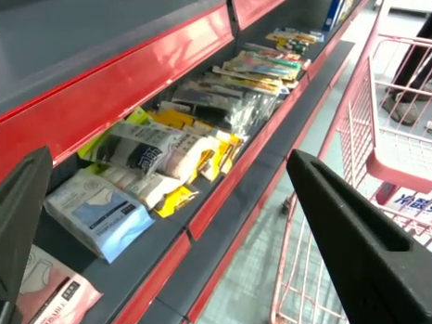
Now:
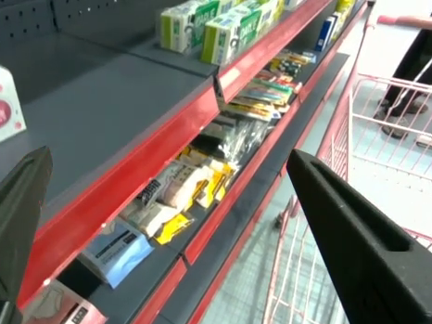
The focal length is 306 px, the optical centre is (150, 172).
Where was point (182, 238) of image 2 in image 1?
[185, 211]
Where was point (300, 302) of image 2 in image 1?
[310, 289]
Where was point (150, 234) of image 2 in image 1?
[151, 205]
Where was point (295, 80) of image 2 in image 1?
[303, 57]
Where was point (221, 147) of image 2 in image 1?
[227, 118]
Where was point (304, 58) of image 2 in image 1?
[312, 37]
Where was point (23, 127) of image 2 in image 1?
out of view
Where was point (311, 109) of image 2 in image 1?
[318, 93]
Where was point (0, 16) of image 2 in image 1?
out of view
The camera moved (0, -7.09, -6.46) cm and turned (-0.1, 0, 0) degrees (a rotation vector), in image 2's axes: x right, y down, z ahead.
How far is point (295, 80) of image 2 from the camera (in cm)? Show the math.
Same point in image 1: (303, 57)
Lens distortion: small
With the camera's turn undone = (303, 57) rotated by (0.1, 0, 0) degrees = (303, 56)
Disparity in y = 56 − 80 = -24 px
Pixels from centre = 56 − 172 = -116 px
Depth = (focal length × move down − pixels from centre × move ahead) / disparity = (306 × (-7.09) − (-116) × (-6.46)) / (-24) = (-2169.54 − 749.36) / (-24) = -2918.9 / (-24) = 121.6 cm
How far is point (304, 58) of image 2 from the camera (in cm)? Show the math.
Same point in image 1: (312, 37)
Lens distortion: small
With the camera's turn undone = (312, 37) rotated by (0.1, 0, 0) degrees = (312, 36)
Disparity in y = 36 − 58 = -22 px
Pixels from centre = 36 − 172 = -136 px
Depth = (focal length × move down − pixels from centre × move ahead) / disparity = (306 × (-7.09) − (-136) × (-6.46)) / (-22) = (-2169.54 − 878.56) / (-22) = -3048.1 / (-22) = 138.5 cm
